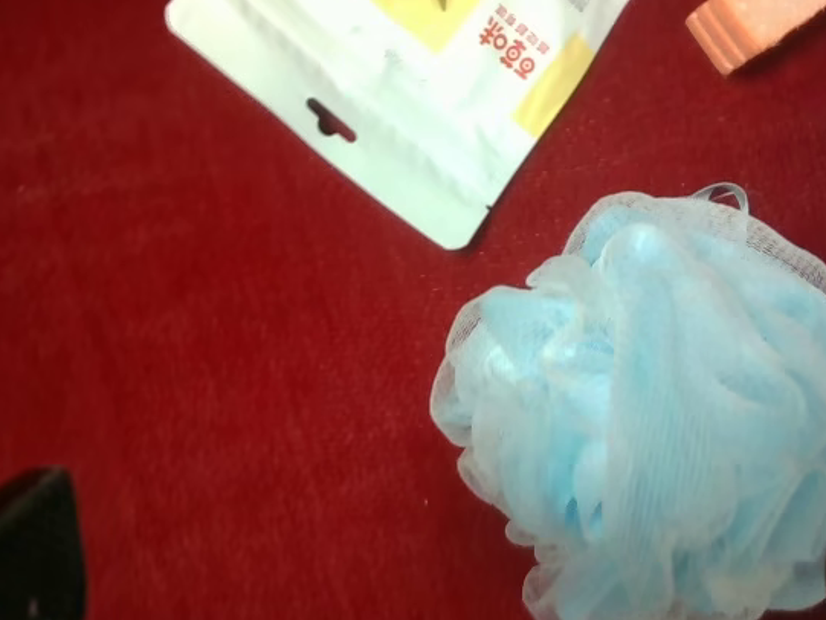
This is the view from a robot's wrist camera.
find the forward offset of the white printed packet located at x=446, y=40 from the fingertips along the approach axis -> ~10.0 inches
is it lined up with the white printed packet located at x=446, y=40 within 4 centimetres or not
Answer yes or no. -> yes
